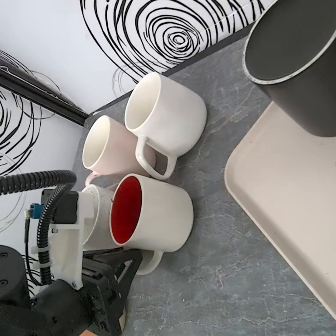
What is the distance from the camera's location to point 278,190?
308 millimetres

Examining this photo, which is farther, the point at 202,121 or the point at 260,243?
the point at 202,121

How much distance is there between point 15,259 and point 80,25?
1.565ft

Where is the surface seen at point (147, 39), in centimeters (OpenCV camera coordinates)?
(-4.0, -21.7, 55.1)

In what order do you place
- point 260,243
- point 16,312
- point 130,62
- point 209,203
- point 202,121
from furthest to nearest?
point 130,62 > point 202,121 > point 209,203 > point 260,243 > point 16,312

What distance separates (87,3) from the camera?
51.0 cm

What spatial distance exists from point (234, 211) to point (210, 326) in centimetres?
12.1

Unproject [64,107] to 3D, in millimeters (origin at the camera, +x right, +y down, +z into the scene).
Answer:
(-301, -160, 829)

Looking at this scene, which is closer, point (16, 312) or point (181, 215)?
point (16, 312)

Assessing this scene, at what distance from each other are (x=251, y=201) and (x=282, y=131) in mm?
77

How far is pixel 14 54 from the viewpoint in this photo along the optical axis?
70.3 centimetres

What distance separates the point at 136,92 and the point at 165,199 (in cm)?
16.6

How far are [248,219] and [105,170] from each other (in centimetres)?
22.2

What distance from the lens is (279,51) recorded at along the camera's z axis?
242 millimetres

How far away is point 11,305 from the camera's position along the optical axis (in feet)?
0.617

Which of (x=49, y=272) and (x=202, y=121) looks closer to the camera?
(x=49, y=272)

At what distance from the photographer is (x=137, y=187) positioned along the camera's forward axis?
0.372 m

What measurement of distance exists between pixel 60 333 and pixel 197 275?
0.167m

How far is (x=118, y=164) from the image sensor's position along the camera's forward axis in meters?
0.437

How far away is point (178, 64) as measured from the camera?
574 mm

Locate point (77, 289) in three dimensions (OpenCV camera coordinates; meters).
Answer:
(-0.090, 0.112, 0.272)

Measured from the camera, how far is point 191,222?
37.9cm

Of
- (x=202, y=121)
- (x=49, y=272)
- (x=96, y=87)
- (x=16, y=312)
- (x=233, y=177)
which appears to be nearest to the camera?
(x=16, y=312)
